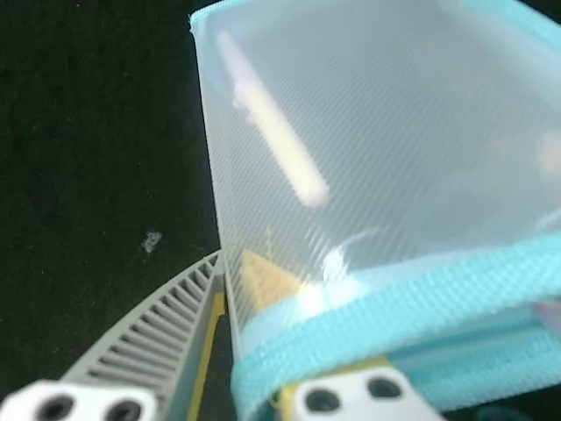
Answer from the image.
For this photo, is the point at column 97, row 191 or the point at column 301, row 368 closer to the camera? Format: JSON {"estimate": "point at column 301, row 368"}
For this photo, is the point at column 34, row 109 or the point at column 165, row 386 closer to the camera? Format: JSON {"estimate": "point at column 165, row 386"}
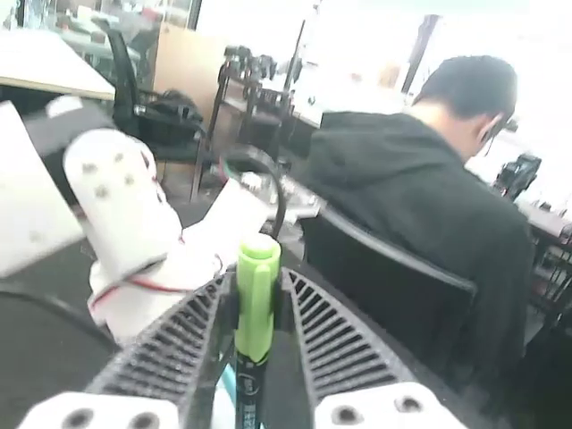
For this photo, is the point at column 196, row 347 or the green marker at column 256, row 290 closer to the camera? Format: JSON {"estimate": "point at column 196, row 347"}
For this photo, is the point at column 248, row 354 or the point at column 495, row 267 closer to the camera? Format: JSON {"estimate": "point at column 248, row 354"}
